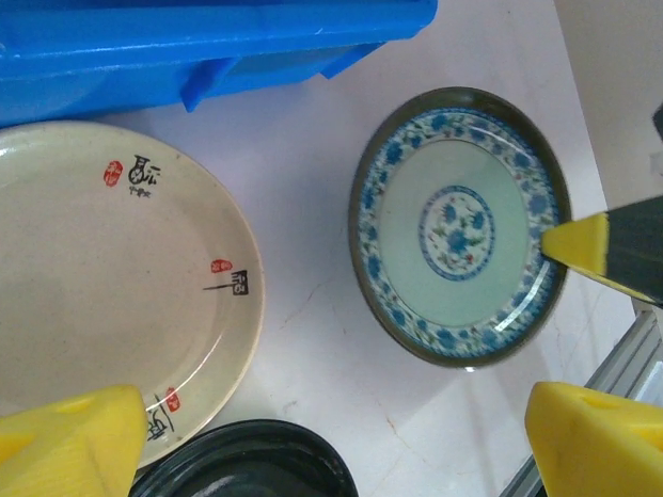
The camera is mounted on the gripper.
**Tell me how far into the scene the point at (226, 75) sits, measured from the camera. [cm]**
19.3 centimetres.

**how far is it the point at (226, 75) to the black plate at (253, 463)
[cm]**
19.0 centimetres.

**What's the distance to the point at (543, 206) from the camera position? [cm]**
25.3 centimetres.

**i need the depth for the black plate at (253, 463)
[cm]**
21.0 centimetres.

